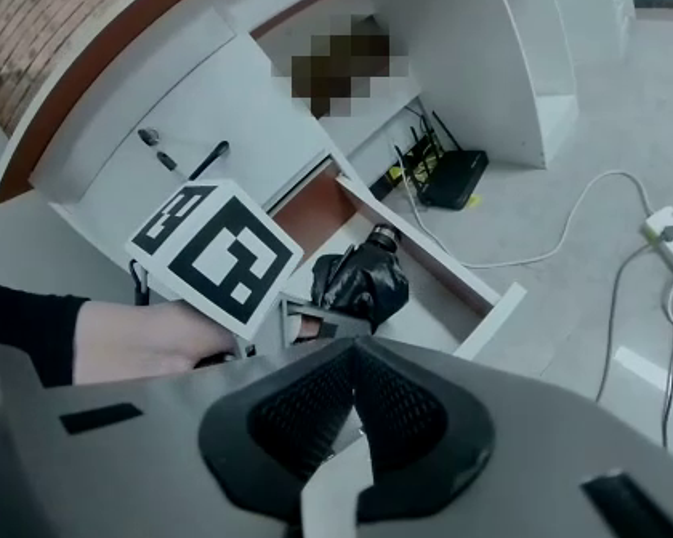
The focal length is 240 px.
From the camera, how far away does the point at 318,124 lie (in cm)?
26.6

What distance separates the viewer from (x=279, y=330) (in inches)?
7.37

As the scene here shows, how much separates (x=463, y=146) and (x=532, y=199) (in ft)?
1.065

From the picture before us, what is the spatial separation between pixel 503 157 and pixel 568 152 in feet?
0.657

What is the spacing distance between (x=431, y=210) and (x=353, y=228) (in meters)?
0.434

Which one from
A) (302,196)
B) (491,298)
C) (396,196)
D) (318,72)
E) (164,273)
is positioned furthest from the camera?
(396,196)

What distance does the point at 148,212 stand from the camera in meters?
0.243

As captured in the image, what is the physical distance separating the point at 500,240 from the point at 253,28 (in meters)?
0.654

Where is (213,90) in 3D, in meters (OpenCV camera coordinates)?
(-0.139, -0.186, 0.204)

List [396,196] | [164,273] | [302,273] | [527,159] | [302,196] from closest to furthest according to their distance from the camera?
1. [164,273]
2. [302,196]
3. [302,273]
4. [527,159]
5. [396,196]

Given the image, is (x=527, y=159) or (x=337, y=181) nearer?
(x=337, y=181)

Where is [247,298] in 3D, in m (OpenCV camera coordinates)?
(-0.050, 0.018, 0.137)

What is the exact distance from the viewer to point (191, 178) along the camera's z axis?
23.0 centimetres

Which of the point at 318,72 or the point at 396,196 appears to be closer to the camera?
the point at 318,72

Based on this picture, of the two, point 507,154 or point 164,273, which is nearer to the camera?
point 164,273

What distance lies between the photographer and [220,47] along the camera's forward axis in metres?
0.183

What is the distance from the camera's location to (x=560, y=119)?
46.3cm

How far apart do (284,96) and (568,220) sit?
0.651 meters

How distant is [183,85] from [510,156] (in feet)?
2.675

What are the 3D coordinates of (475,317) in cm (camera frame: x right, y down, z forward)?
(17.9, 7.0, 29.4)

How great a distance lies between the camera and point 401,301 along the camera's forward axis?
0.834 feet

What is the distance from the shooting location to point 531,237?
0.476 meters

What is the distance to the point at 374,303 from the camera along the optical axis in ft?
0.800
